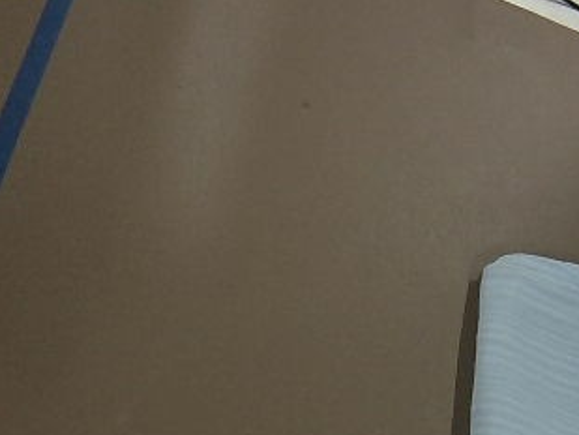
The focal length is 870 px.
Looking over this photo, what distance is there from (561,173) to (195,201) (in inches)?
7.88

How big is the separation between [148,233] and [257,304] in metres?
0.055

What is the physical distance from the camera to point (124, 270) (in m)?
0.371

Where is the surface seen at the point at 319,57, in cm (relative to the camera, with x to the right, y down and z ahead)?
(1.6, -8.0, 45.0)

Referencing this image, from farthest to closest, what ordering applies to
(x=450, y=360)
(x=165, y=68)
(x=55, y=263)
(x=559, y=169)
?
(x=559, y=169) > (x=165, y=68) > (x=450, y=360) > (x=55, y=263)

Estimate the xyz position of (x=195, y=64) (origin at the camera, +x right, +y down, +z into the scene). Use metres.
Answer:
(-0.043, -0.071, 0.426)

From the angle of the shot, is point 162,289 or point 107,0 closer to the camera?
point 162,289

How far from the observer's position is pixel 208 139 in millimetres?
410

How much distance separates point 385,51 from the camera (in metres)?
0.464

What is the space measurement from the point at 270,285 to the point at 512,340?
0.120 m

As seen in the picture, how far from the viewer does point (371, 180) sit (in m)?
0.426

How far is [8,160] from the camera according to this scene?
0.379m

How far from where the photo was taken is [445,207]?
0.431 meters

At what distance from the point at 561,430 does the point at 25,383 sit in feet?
0.772

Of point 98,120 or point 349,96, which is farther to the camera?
point 349,96

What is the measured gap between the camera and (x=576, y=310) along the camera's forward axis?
421mm

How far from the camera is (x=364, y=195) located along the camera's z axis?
420 millimetres

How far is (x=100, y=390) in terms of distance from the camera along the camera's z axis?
34.5 centimetres

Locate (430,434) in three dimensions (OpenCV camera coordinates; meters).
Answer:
(0.061, 0.095, 0.374)

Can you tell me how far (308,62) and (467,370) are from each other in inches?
6.77

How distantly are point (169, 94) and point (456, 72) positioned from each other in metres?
0.156

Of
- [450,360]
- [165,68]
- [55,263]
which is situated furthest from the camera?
[165,68]

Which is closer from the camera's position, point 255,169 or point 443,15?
point 255,169
